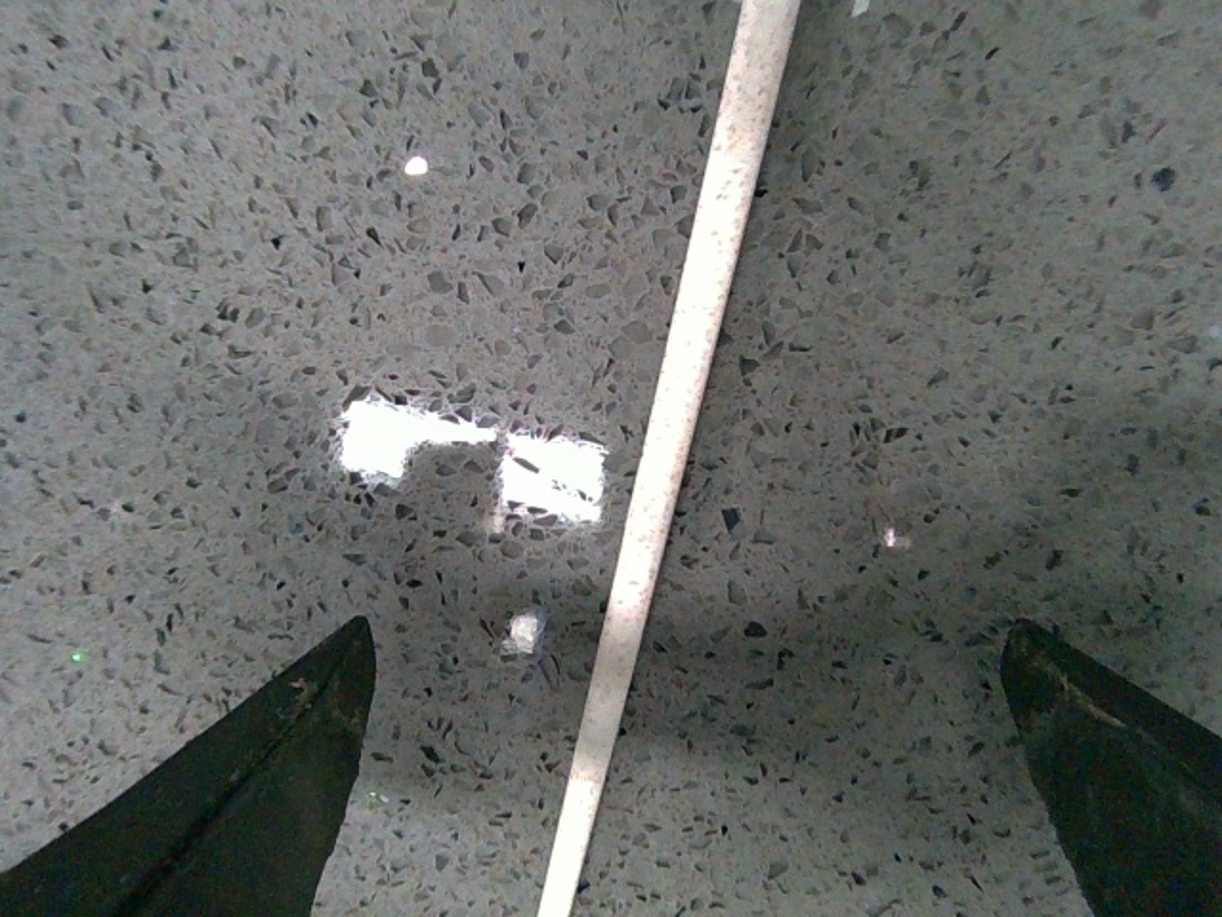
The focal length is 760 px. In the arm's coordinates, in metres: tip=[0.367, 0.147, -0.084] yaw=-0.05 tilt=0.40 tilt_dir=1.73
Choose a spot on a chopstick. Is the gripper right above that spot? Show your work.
Chopstick: at (669, 459)
Where the gripper would land: (671, 614)
Offset right in the picture ≈ -0.001 m
Offset up in the picture ≈ 0.023 m
Picture right, in the arm's axes = (cos(yaw), sin(yaw)) = (cos(-0.05), sin(-0.05)) = (0.999, -0.050)
Picture up, in the arm's axes = (-sin(yaw), cos(yaw)) = (0.050, 0.999)
Move = offset right · picture right + offset up · picture up = -0.001 · (0.999, -0.050) + 0.023 · (0.050, 0.999) = (0.000, 0.023) m
Target = tip + move = (0.367, 0.147) + (0.000, 0.023) = (0.367, 0.170) m
Length of the move = √(0.000² + 0.023²) = 0.023 m
Lined up (within 0.02 m)? 0.023 ≥ 0.02, so no
